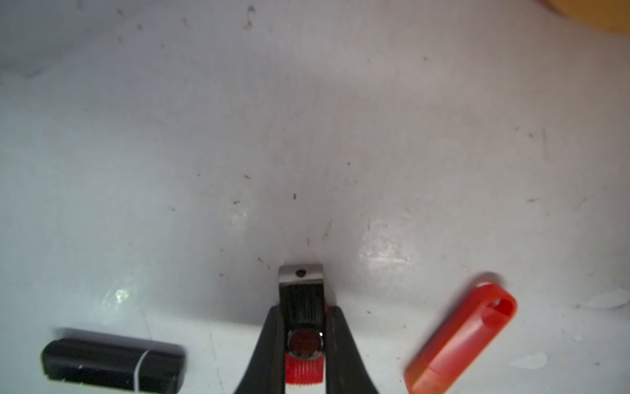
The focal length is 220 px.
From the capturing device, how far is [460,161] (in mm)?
76

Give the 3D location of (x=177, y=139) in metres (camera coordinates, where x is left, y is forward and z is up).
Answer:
(0.044, 0.072, 0.017)

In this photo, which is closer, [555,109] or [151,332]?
[555,109]

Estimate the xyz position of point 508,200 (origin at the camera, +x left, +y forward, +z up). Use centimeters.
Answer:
(-7.2, 8.1, -0.2)

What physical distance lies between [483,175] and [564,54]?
39mm

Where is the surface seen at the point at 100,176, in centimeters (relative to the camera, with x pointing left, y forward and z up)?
(7.2, 7.5, 0.6)

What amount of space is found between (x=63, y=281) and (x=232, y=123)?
0.092 metres

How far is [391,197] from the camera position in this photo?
3.15 inches

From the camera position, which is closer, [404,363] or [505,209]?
[505,209]

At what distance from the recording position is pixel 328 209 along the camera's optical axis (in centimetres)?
8.1

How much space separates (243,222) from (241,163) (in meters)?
0.021

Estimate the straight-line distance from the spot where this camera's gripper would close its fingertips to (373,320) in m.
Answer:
0.028

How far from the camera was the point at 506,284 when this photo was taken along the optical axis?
3.65 inches

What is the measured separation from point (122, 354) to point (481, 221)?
0.511ft

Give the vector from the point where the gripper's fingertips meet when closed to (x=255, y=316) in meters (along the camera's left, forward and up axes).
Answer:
(0.024, 0.000, 0.001)

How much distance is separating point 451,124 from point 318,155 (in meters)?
0.045

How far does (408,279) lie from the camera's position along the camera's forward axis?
92 mm

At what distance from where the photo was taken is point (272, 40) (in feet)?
0.212

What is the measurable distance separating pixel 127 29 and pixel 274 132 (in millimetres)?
48

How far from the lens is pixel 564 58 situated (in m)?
0.067

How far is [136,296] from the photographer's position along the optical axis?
0.091 meters

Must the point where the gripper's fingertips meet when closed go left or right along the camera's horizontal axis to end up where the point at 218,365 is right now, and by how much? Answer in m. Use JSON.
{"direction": "left", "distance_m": 0.044}

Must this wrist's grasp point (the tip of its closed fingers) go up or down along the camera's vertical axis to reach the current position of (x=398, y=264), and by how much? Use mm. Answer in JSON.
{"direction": "up", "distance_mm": 24}

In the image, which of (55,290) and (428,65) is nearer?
(428,65)

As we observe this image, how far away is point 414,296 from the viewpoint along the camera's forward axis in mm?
94
